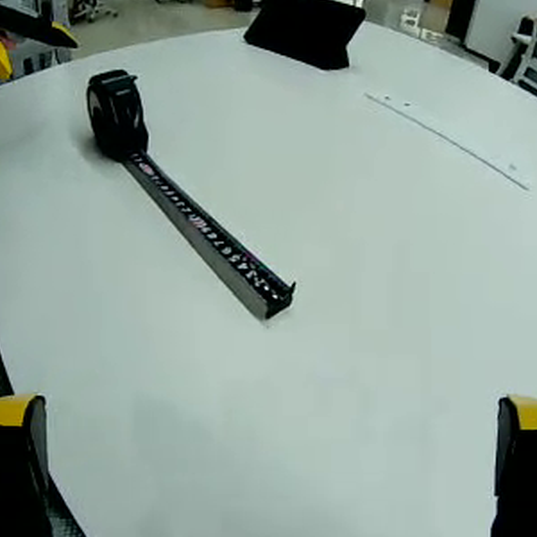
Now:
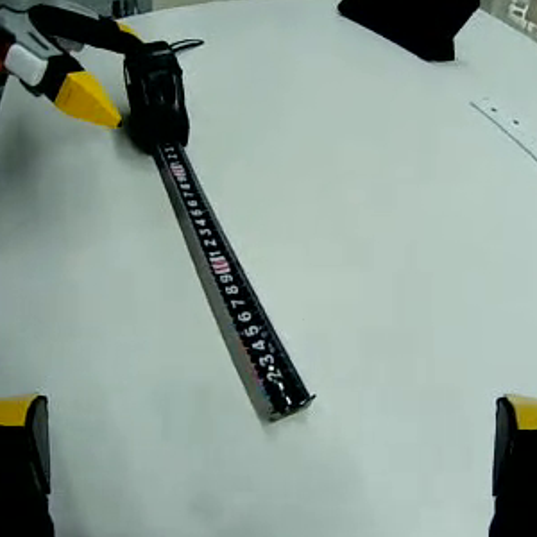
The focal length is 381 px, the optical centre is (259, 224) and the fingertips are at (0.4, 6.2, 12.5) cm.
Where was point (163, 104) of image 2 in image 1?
[128, 120]
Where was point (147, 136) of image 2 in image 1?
[116, 148]
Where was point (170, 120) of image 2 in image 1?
[133, 133]
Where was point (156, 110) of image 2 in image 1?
[121, 126]
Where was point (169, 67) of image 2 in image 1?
[130, 87]
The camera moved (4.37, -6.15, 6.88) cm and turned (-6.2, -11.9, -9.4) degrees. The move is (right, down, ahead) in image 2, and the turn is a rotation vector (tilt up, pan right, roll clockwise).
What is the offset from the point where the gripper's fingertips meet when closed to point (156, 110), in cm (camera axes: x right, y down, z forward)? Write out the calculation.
Same point in image 1: (121, 126)
Lens distortion: significant, but it mostly cancels in the depth
With the camera's turn undone = (121, 126) rotated by (6.2, 11.9, 9.4) degrees = (222, 72)
Parallax in x = 222 − 156 = 66 px
Pixels from centre = 222 − 259 = -37 px
Depth = (focal length × move right − pixels from centre × move ahead) / parallax = (381 × 4.37 − (-37) × 6.88) / 66 = (1664.97 − (-254.56)) / 66 = 1919.53 / 66 = 29.1 cm
Right of the camera ≈ -8.4 cm
Down from the camera ≈ -9.3 cm
Offset = (right, down, depth) − fingertips = (-8.4, -9.3, 29.1) − (0.4, 6.2, 12.5) = (-8.8, -15.5, 16.6) cm
Would closing now pinch that exact spot? no
